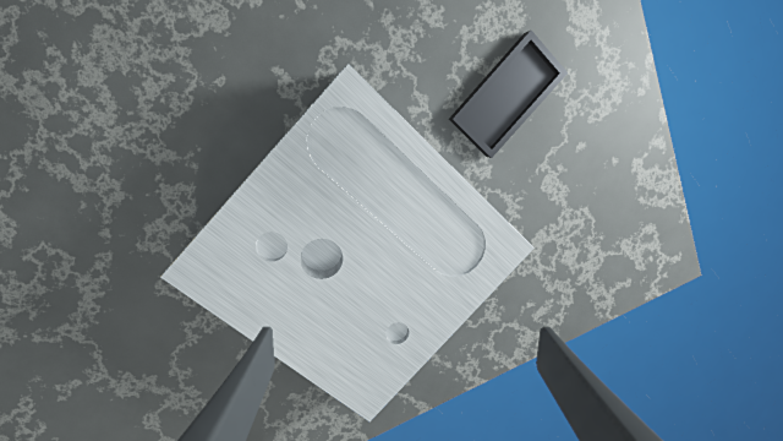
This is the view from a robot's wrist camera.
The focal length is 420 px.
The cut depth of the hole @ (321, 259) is 19 millimetres.
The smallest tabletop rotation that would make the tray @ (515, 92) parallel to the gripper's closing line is 49°.
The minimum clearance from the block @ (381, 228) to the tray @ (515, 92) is 37 millimetres.
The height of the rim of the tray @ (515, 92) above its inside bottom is 8 millimetres.
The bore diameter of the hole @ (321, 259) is 34 millimetres.
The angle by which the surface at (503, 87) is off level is 0°.
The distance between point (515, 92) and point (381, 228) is 182 millimetres.
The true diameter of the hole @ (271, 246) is 24 millimetres.
